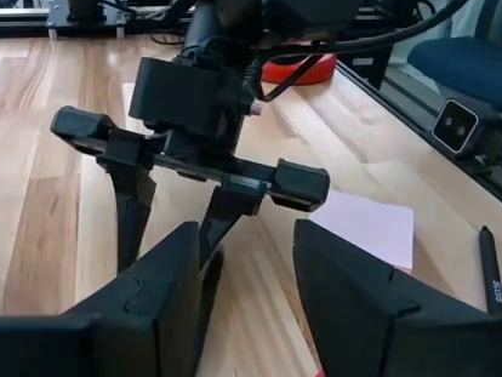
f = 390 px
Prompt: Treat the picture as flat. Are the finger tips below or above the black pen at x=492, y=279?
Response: above

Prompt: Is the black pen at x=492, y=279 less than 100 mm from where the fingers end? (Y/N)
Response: N

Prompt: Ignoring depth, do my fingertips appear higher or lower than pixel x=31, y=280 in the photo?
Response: higher

